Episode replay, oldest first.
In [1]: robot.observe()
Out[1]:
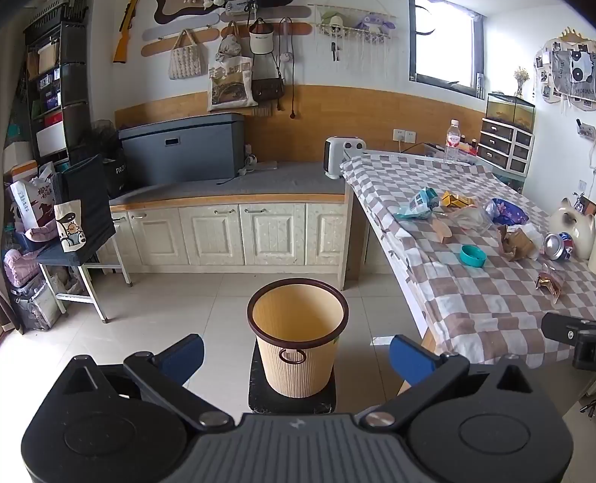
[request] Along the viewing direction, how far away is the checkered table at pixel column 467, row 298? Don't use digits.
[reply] One foot
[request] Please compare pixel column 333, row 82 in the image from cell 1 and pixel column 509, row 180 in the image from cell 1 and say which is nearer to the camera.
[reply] Pixel column 509, row 180 in the image from cell 1
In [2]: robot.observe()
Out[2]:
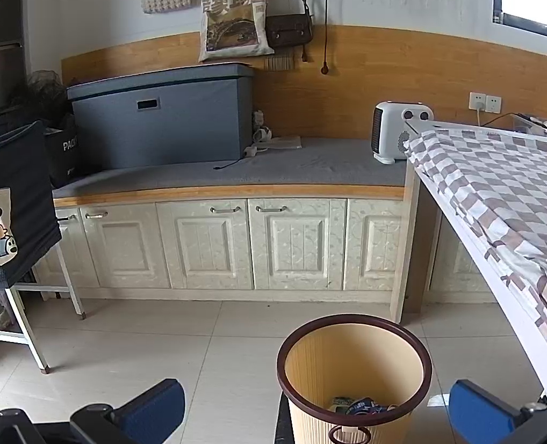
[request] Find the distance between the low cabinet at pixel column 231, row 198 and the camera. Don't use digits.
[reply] Five feet
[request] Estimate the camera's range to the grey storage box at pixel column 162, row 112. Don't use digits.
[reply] Five feet
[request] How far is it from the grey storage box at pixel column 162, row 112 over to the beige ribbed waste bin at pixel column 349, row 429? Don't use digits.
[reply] Four feet
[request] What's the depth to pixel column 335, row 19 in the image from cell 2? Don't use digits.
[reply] Five feet
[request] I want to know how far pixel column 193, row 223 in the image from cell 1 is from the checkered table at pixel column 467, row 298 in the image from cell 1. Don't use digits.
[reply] Five feet
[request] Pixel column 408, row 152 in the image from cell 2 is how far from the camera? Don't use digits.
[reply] Three feet
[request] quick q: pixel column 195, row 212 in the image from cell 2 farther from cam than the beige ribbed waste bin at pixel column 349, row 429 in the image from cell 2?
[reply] Yes
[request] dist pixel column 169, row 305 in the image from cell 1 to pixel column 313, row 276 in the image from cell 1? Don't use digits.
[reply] Three feet
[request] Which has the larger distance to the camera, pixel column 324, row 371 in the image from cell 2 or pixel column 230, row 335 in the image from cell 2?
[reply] Pixel column 230, row 335 in the image from cell 2
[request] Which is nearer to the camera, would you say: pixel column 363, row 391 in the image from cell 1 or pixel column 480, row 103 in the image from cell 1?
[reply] Pixel column 363, row 391 in the image from cell 1
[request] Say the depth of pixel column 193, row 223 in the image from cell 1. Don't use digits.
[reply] Five feet
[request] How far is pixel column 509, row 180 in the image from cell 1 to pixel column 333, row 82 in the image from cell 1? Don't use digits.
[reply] Four feet
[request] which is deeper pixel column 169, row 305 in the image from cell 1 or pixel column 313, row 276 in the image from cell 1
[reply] Pixel column 313, row 276 in the image from cell 1
